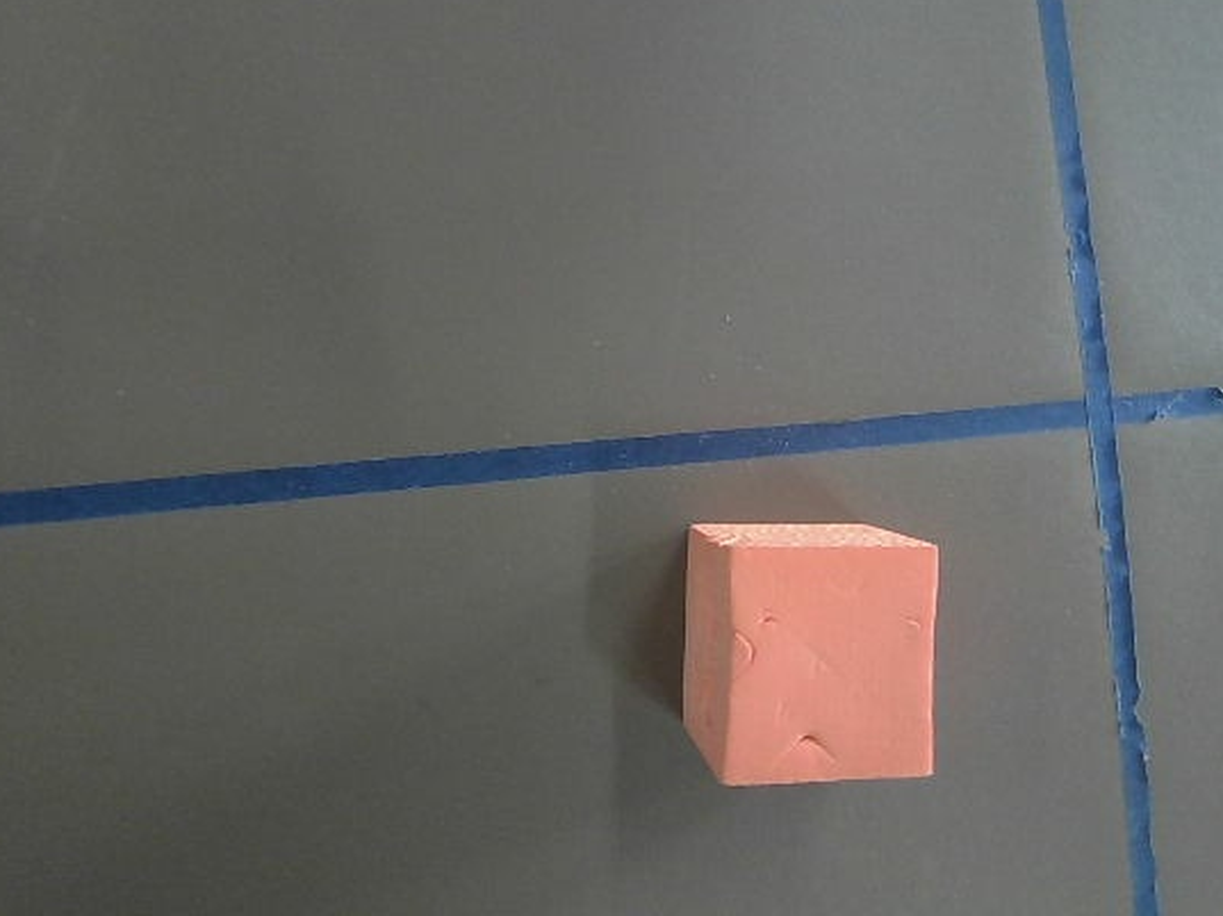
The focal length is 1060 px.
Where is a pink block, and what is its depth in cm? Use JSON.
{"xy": [807, 618], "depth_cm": 28.0}
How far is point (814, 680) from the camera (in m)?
0.279
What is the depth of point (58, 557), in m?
0.302
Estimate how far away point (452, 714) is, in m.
0.319
